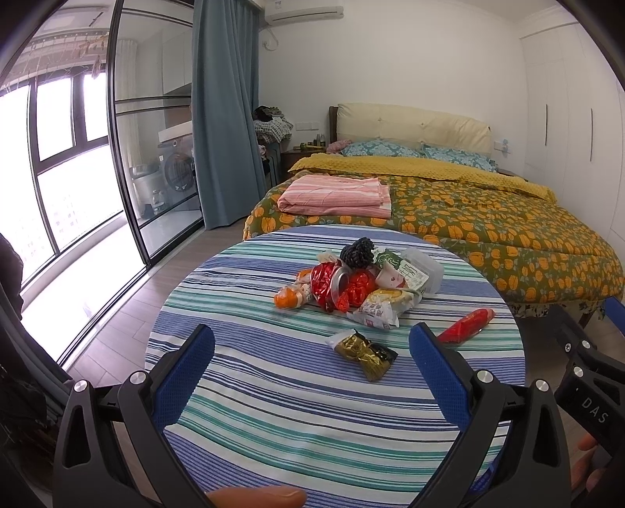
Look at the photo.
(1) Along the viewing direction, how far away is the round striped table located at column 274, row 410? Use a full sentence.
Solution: The camera sees the round striped table located at column 274, row 410 at a depth of 0.240 m.
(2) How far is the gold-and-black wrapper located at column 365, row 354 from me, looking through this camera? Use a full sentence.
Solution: The photo places the gold-and-black wrapper located at column 365, row 354 at a depth of 0.284 m.
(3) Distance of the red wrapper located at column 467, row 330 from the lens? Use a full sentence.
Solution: Measured from the camera, the red wrapper located at column 467, row 330 is 0.299 m away.
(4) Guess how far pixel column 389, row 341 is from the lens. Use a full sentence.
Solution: Seen from the camera, pixel column 389, row 341 lies at a depth of 0.326 m.
